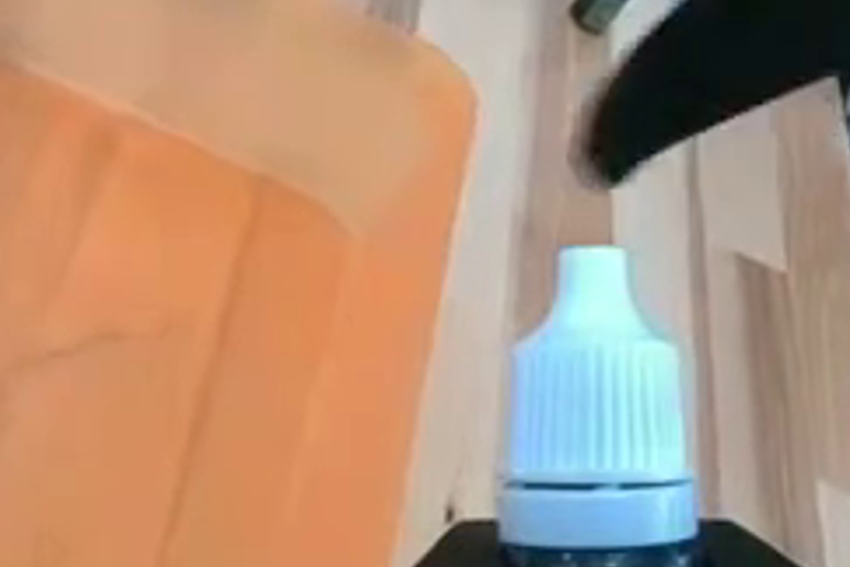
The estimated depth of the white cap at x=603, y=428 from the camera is 9 centimeters.
